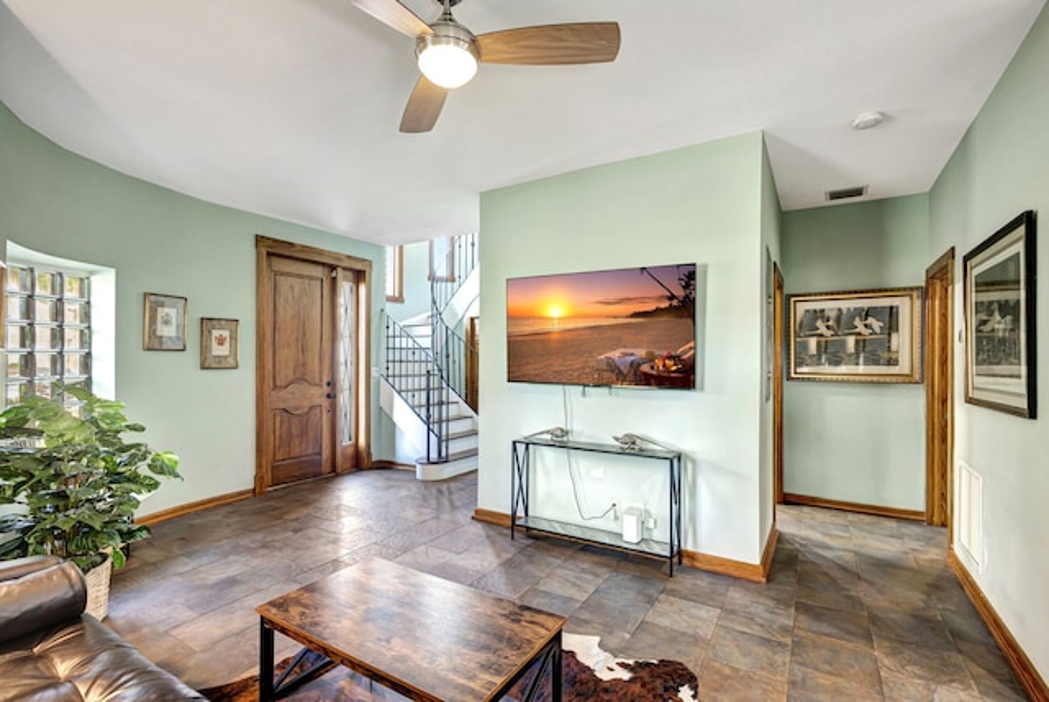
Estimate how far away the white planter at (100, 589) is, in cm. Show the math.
Edges: (107, 558), (101, 621)
True size ~ 31.2 cm
Apparent size = sqrt((107 - 101)**2 + (621 - 558)**2) = 63 px
Focal length ~ 510 px
Depth = focal length * true size / apparent size = 510 * 31.2 / 63 = 252.6 cm
